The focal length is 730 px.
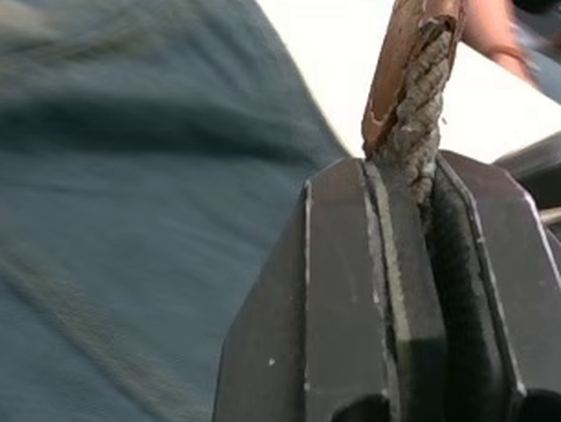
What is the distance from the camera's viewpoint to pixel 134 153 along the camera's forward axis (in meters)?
0.271

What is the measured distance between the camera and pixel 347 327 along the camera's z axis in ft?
0.205

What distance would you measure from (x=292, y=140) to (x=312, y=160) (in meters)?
0.012

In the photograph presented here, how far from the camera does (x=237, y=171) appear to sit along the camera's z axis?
0.289m

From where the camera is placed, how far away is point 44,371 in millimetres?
200

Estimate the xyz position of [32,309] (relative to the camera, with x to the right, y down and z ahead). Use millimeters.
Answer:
(-70, 28, 214)

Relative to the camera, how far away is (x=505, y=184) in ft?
0.248

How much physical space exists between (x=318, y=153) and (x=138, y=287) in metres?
0.115

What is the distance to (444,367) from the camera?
6.3cm

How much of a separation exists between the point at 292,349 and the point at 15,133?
0.213 metres

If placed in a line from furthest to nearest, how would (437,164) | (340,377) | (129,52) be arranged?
(129,52), (437,164), (340,377)

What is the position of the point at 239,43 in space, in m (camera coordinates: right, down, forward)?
(-0.018, -0.075, 0.323)

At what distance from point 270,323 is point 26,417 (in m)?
0.143

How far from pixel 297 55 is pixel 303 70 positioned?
1.2cm

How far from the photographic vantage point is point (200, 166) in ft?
0.927

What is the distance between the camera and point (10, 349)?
0.202 meters

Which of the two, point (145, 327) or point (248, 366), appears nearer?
point (248, 366)

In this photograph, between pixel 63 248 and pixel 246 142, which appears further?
pixel 246 142

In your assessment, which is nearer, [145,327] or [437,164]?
[437,164]

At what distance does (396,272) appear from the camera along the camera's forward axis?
0.224 ft

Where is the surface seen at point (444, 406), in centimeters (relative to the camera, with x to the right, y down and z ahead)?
(1.5, 1.7, 6.4)

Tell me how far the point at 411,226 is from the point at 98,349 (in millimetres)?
157

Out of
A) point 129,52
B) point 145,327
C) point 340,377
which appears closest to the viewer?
point 340,377
